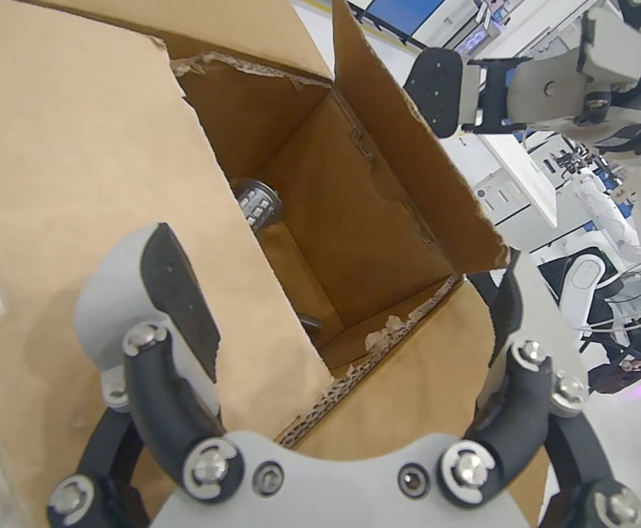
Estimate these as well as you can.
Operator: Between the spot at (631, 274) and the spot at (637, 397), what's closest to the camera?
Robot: spot at (631, 274)
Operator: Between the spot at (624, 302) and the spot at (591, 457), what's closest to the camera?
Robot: spot at (591, 457)
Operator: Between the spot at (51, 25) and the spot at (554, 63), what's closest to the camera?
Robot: spot at (51, 25)
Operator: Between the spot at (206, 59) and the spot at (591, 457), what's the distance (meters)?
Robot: 0.274
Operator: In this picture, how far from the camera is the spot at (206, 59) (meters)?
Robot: 0.225
